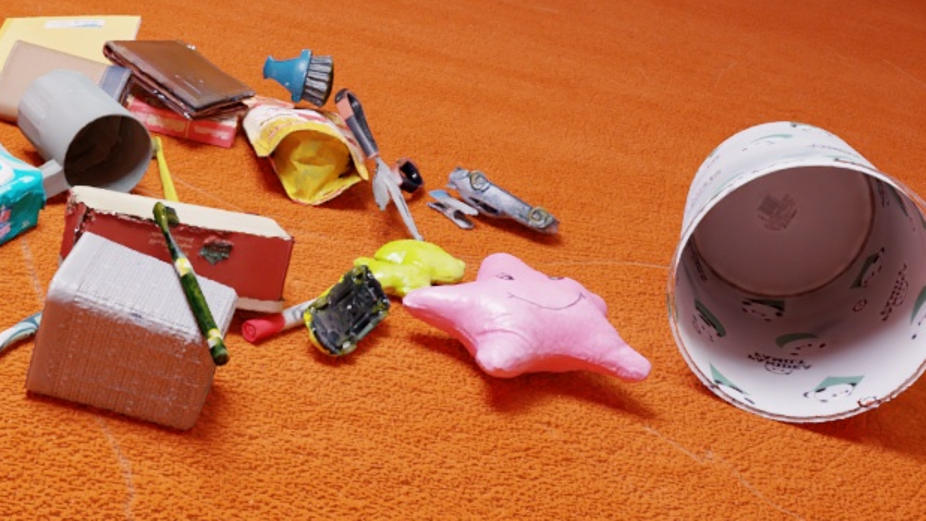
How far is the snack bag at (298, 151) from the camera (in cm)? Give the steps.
Edge pixels: (257, 96), (335, 197)
Actual size across the view ≈ 12.7 cm
Apparent size = √((335 − 257)² + (197 − 96)²) = 128 px
Focal length ≈ 1370 px
Depth = focal length × actual size / apparent size = 1370 × 12.7 / 128 = 135.9 cm
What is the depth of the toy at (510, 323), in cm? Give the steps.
Edge pixels: (422, 287), (647, 377)
Actual size across the view ≈ 19.7 cm
Apparent size = √((647 − 422)² + (377 − 287)²) = 242 px
Depth = focal length × actual size / apparent size = 1370 × 19.7 / 242 = 111.5 cm
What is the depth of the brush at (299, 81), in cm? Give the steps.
Edge pixels: (263, 76), (333, 76)
Actual size across the view ≈ 7.2 cm
Apparent size = 333 − 263 = 70 px
Depth = focal length × actual size / apparent size = 1370 × 7.2 / 70 = 140.9 cm
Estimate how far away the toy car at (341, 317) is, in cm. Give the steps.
Edge pixels: (312, 342), (381, 283)
Actual size across the view ≈ 7.1 cm
Apparent size = √((381 − 312)² + (342 − 283)²) = 91 px
Depth = focal length × actual size / apparent size = 1370 × 7.1 / 91 = 106.9 cm
